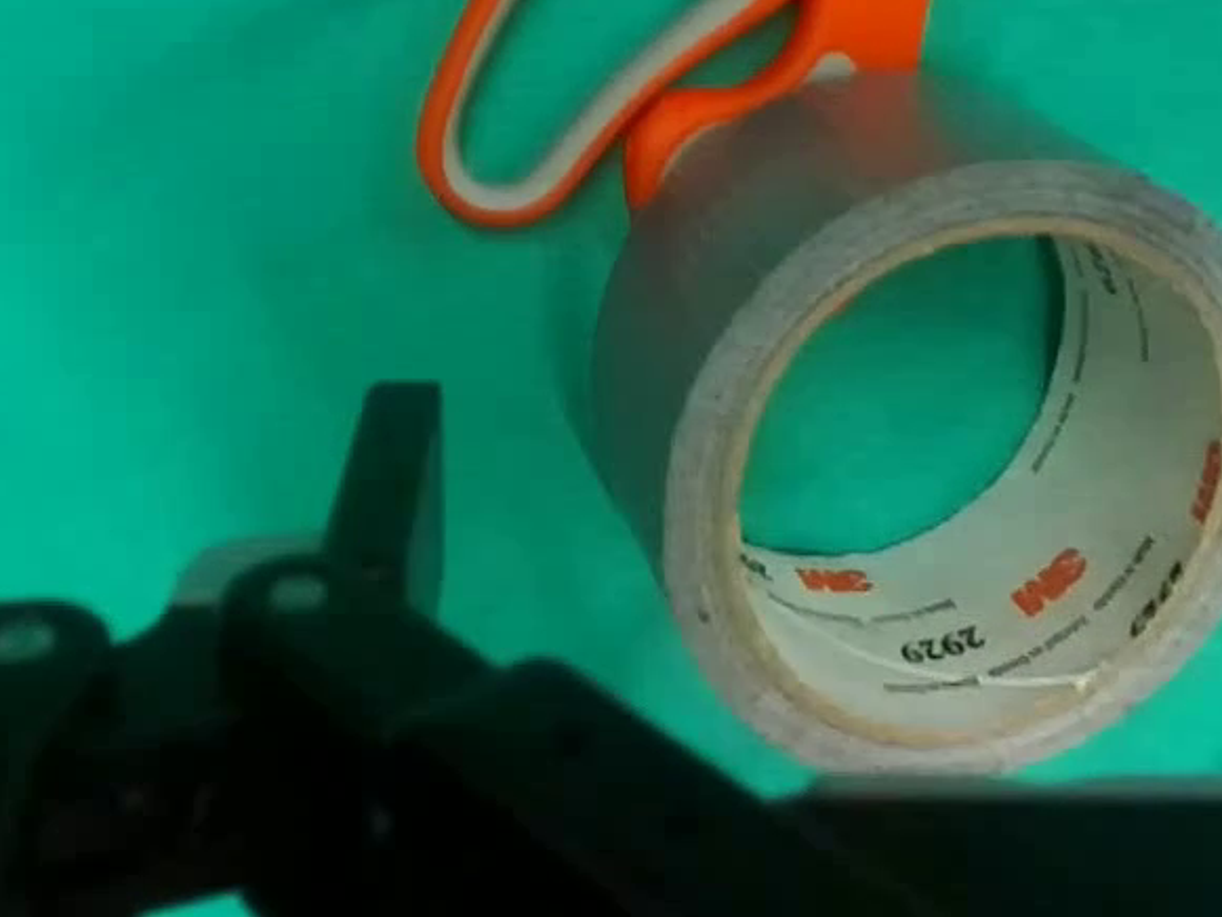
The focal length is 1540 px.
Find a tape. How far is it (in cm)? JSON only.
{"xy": [932, 655], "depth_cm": 24.3}
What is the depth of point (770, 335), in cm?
20.0
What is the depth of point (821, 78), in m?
0.24
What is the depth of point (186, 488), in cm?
26.2
